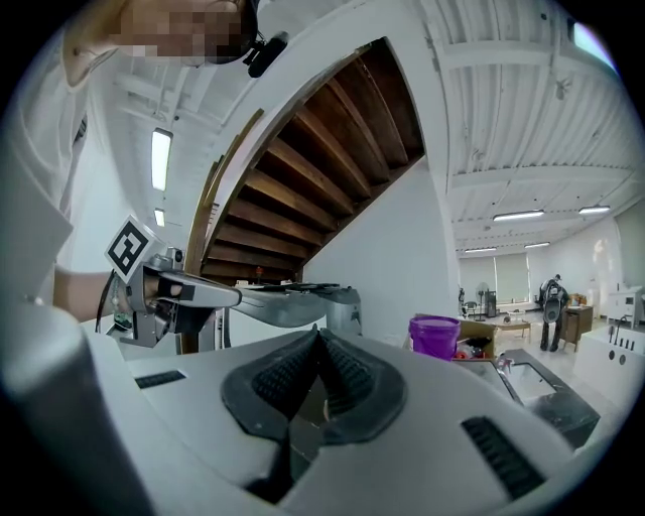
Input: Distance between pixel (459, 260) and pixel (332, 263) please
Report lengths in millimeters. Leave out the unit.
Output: 5602
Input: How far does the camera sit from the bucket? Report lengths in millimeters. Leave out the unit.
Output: 345
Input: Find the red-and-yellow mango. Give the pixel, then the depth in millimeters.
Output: not visible
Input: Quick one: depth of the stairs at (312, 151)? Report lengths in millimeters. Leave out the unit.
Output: 1015
